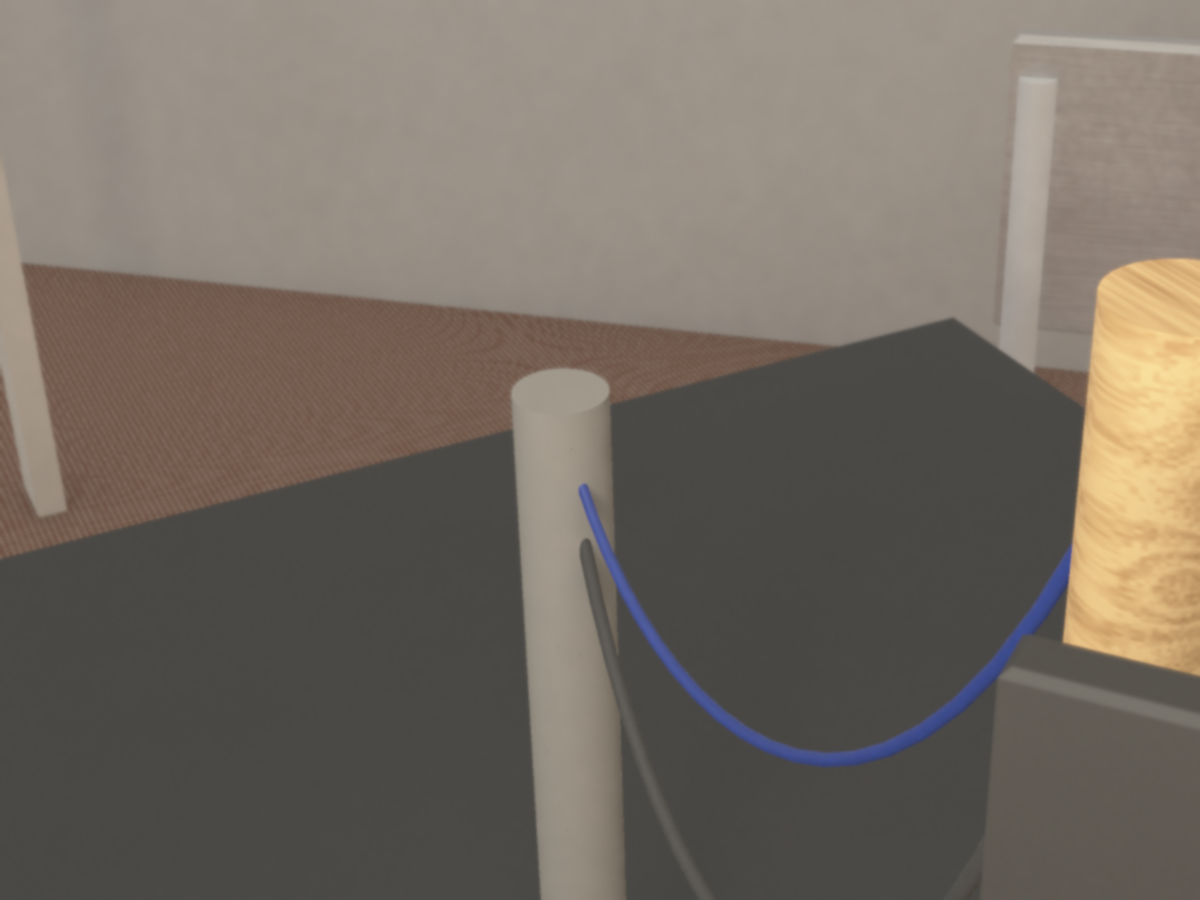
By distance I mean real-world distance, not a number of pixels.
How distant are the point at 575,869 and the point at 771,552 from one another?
404mm

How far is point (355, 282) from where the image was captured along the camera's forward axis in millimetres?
3115

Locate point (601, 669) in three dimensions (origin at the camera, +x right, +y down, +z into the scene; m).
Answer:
(0.000, 0.064, 0.606)

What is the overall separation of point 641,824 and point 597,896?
20.5cm

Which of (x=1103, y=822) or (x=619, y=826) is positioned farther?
(x=619, y=826)

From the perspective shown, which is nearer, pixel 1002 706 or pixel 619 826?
pixel 1002 706

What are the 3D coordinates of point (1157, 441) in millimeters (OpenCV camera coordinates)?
(83, -1, 308)

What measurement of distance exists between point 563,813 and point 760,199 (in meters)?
2.289

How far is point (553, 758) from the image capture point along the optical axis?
0.620 meters

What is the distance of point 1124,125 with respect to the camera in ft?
4.929

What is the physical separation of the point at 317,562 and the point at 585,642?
45.3 centimetres

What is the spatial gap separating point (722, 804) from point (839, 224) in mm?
2056

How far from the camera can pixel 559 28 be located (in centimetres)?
282.1

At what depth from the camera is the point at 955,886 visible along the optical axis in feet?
1.378

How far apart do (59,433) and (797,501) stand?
190.9 centimetres

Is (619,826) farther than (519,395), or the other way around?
(619,826)

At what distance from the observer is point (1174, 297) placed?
31.0 centimetres

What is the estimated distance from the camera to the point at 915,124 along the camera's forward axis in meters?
2.744

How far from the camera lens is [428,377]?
9.492 ft

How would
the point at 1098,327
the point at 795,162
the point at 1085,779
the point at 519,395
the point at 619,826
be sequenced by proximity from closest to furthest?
the point at 1085,779 < the point at 1098,327 < the point at 519,395 < the point at 619,826 < the point at 795,162

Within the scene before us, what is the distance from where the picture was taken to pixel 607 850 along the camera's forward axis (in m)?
0.639

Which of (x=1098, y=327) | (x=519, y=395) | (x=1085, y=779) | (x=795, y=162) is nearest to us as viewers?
(x=1085, y=779)

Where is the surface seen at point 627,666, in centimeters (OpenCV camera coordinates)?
(1.3, 9.9, 94.6)
